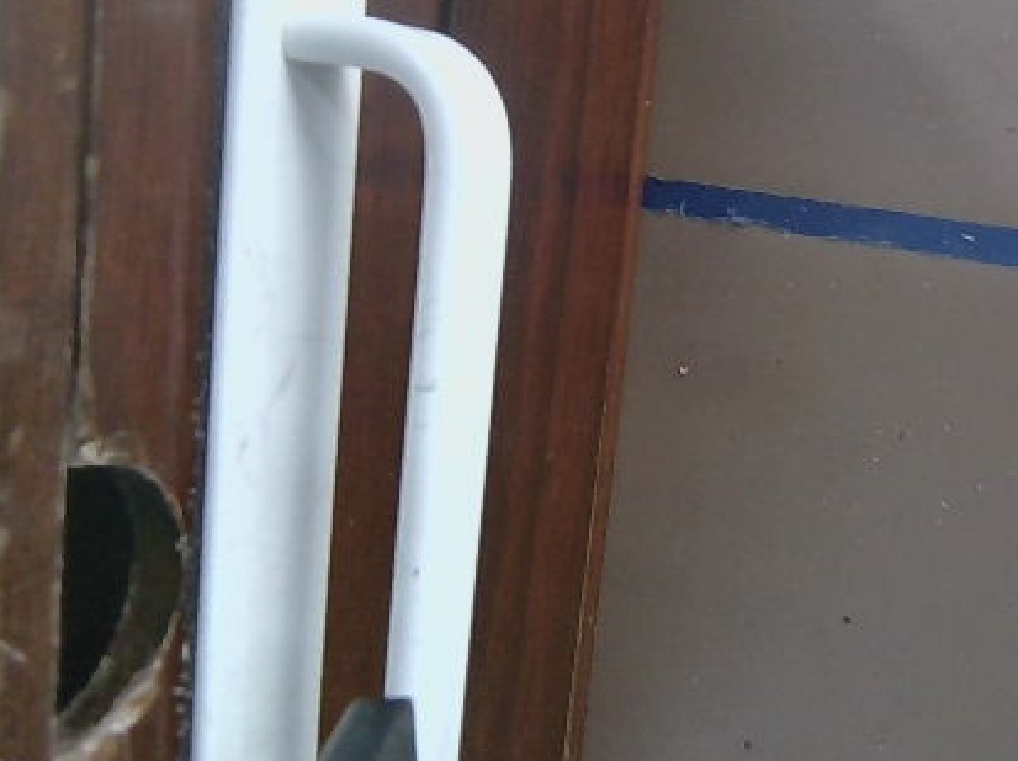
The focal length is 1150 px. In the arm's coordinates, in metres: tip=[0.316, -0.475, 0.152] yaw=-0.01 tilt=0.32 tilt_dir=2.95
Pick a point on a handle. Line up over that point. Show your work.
Handle: pixel (301, 40)
Spot straight below the gripper: (898, 491)
Error right in the image ≈ -0.058 m
Error up in the image ≈ 0.094 m
Image right, in the arm's axes = (cos(yaw), sin(yaw)) = (cos(-0.01), sin(-0.01)) = (1.000, -0.010)
Image up, in the arm's axes = (-sin(yaw), cos(yaw)) = (0.010, 1.000)
Move = error right × image right + error up × image up = -0.058 × (1.000, -0.010) + 0.094 × (0.010, 1.000) = (-0.057, 0.095) m
Target = tip + move = (0.316, -0.475) + (-0.057, 0.095) = (0.259, -0.380) m
Length of the move = √((-0.057)² + 0.095²) = 0.111 m
Lined up before moving (within 0.02 m)? 0.111 ≥ 0.02, so no
